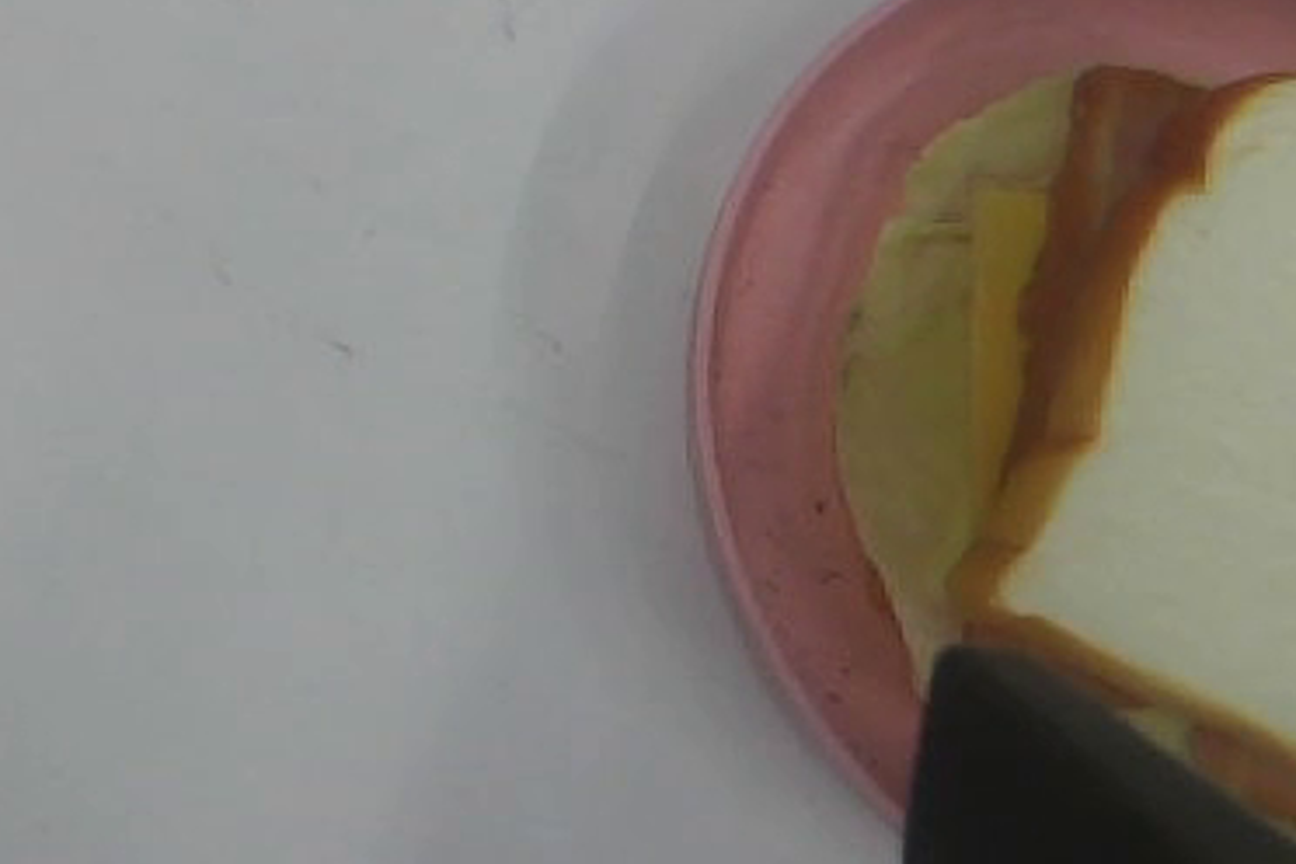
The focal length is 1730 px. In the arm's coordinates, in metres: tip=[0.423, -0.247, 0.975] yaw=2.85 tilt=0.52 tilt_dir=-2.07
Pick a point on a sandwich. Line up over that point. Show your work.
Sandwich: pixel (1242, 486)
Spot straight below the gripper: (242, 649)
Offset right in the picture ~ 0.181 m
Offset up in the picture ~ 0.030 m
Picture right, in the arm's axes = (cos(yaw), sin(yaw)) = (cos(2.85), sin(2.85)) = (-0.958, 0.287)
Picture up, in the arm's axes = (-sin(yaw), cos(yaw)) = (-0.287, -0.958)
Move = offset right * picture right + offset up * picture up = 0.181 * (-0.958, 0.287) + 0.030 * (-0.287, -0.958) = (-0.182, 0.023) m
New position = tip + move = (0.423, -0.247) + (-0.182, 0.023) = (0.241, -0.224) m
Distance to move = sqrt((-0.182)**2 + 0.023**2) = 0.183 m
Already lined up (within 0.02 m)? 0.183 >= 0.02, so no
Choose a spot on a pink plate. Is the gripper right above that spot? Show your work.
Pink plate: pixel (771, 381)
Spot straight below the gripper: (242, 649)
Offset right in the picture ~ 0.109 m
Offset up in the picture ~ 0.055 m
Picture right, in the arm's axes = (cos(yaw), sin(yaw)) = (cos(2.85), sin(2.85)) = (-0.958, 0.287)
Picture up, in the arm's axes = (-sin(yaw), cos(yaw)) = (-0.287, -0.958)
Move = offset right * picture right + offset up * picture up = 0.109 * (-0.958, 0.287) + 0.055 * (-0.287, -0.958) = (-0.120, -0.021) m
New position = tip + move = (0.423, -0.247) + (-0.120, -0.021) = (0.303, -0.268) m
Distance to move = sqrt((-0.120)**2 + (-0.021)**2) = 0.122 m
Lined up (within 0.02 m)? 0.122 >= 0.02, so no
